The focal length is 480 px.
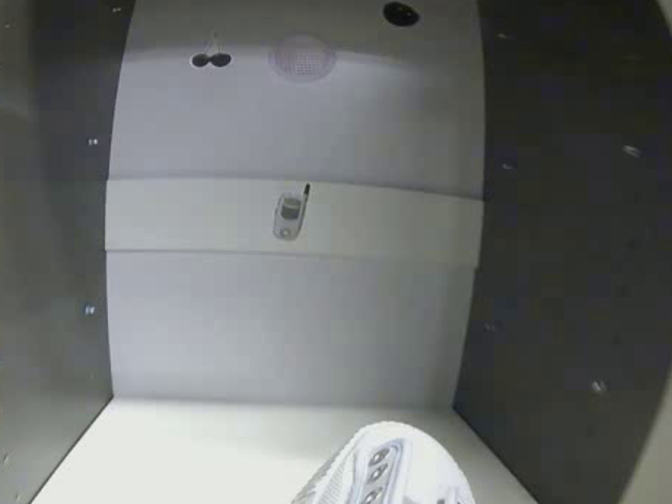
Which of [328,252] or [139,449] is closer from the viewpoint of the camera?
[139,449]

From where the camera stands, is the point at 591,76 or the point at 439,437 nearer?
the point at 591,76

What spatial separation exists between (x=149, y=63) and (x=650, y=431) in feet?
1.703

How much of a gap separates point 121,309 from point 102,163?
0.523 ft

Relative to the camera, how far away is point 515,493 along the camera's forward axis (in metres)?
0.292

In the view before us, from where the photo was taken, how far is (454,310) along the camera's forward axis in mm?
461

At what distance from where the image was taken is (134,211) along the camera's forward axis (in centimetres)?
41.7

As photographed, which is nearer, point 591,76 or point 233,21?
point 591,76

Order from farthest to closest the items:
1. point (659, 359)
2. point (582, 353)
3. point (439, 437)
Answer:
1. point (439, 437)
2. point (582, 353)
3. point (659, 359)

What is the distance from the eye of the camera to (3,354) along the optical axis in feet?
0.718

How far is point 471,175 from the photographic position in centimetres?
46.3

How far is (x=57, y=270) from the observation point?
30.5 cm

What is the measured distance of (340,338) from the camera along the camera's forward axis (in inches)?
17.61

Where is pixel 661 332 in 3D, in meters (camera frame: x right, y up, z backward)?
(0.174, -0.035, -0.211)

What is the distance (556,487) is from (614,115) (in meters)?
0.288

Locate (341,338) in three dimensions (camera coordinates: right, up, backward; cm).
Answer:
(0.6, -9.4, -44.8)

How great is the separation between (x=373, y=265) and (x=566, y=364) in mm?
210

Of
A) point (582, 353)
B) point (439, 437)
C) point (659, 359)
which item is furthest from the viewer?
point (439, 437)

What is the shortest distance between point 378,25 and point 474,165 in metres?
0.196

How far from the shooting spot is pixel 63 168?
0.314 meters

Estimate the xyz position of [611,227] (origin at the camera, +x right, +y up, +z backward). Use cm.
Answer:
(17.2, 2.9, -26.8)

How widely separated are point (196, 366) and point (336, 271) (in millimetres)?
168

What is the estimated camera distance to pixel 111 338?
41.3cm
